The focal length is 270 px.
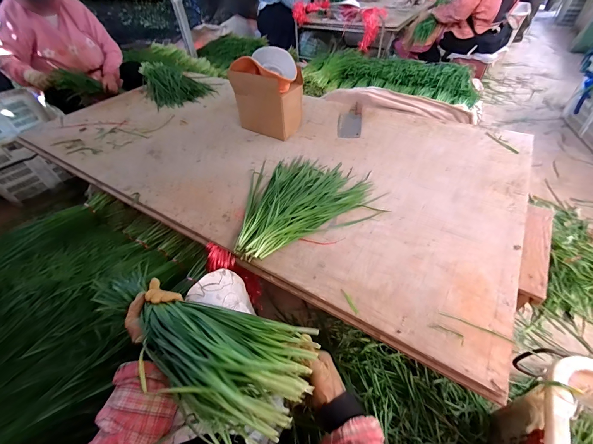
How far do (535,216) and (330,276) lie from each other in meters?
0.76

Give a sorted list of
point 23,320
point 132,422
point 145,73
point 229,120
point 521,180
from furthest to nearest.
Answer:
1. point 145,73
2. point 229,120
3. point 521,180
4. point 23,320
5. point 132,422

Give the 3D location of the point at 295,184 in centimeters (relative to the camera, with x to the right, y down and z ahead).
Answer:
(-0.4, -11.0, 79.7)

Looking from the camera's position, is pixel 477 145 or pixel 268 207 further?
pixel 477 145

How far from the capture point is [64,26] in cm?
136.9

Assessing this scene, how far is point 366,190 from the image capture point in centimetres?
79.1

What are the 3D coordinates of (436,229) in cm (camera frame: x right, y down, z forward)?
(34.7, 1.8, 67.6)

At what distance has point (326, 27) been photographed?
86.42 inches

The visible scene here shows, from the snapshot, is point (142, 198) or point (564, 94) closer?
point (142, 198)

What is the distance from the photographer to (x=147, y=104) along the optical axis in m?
1.29

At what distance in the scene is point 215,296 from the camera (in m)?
0.50

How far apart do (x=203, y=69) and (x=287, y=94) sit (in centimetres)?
146.1

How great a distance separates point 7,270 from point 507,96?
9.057ft

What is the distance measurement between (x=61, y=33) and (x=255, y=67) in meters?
1.20

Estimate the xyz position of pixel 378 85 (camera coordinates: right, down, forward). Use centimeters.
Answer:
(49.6, -82.9, 165.5)

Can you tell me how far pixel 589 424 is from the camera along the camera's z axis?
1.650 feet

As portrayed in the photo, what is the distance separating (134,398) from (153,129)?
1037 mm

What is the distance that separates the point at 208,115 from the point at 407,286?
3.524ft

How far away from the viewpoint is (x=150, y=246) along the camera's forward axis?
2.932 feet

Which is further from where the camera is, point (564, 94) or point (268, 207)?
point (564, 94)

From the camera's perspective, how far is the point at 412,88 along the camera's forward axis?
1594 millimetres

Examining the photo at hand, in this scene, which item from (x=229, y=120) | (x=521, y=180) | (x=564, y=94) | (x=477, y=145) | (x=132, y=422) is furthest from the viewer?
(x=564, y=94)

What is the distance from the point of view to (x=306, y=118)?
111.2 centimetres
